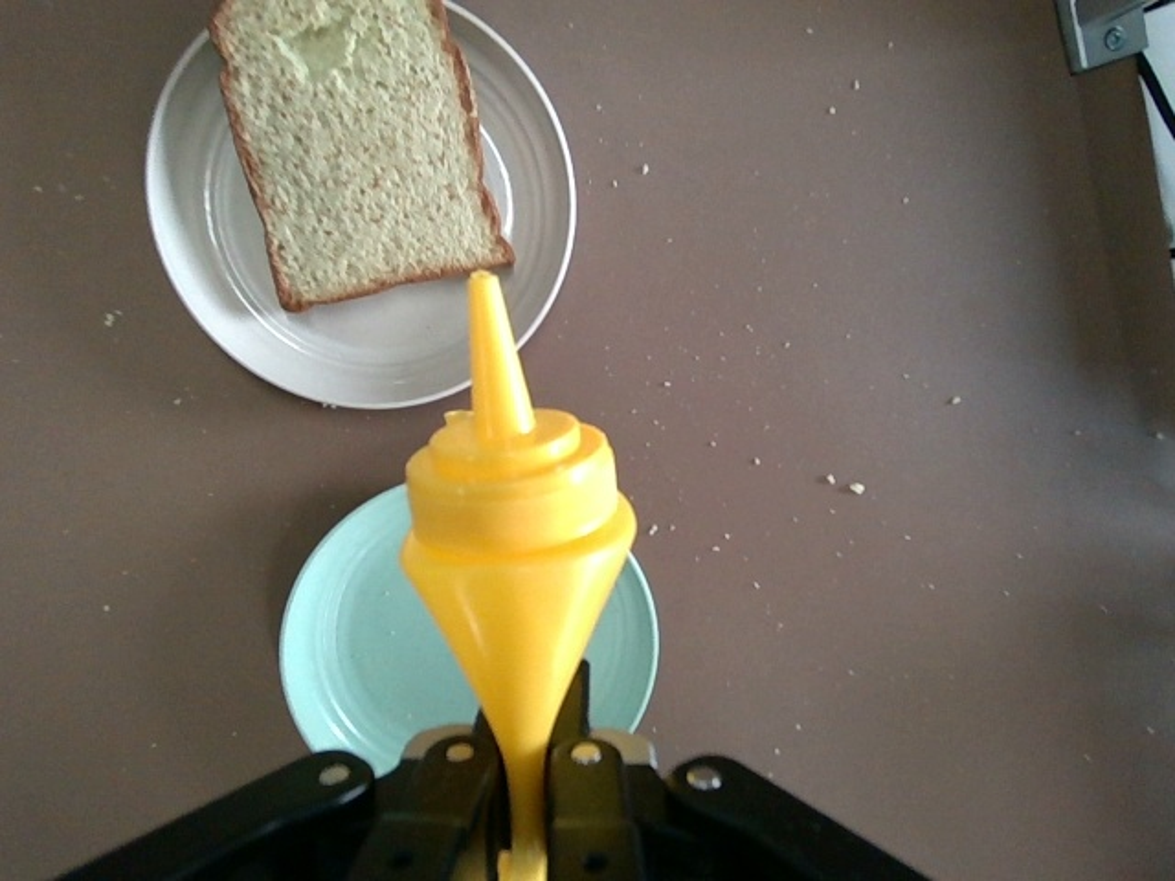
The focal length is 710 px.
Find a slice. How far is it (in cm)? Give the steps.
Position in the image: (349, 96)
Edge pixels: (243, 163), (475, 105)
Size in the image = √((475 - 243)² + (163 - 105)²) = 239 px
Physical size ≈ 10.8 cm
Depth = focal length × physical size / size in the image = 710 × 10.8 / 239 = 32.1 cm
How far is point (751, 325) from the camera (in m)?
0.392
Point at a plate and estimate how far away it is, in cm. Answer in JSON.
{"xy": [386, 349], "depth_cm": 35.9}
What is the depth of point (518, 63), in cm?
33.0
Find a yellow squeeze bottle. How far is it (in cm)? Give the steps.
Position in the image: (524, 524)
Edge pixels: (402, 550), (604, 603)
Size in the image = √((604 - 402)² + (603 - 550)²) = 209 px
Physical size ≈ 3.8 cm
Depth = focal length × physical size / size in the image = 710 × 3.8 / 209 = 12.9 cm
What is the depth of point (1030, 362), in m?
0.416
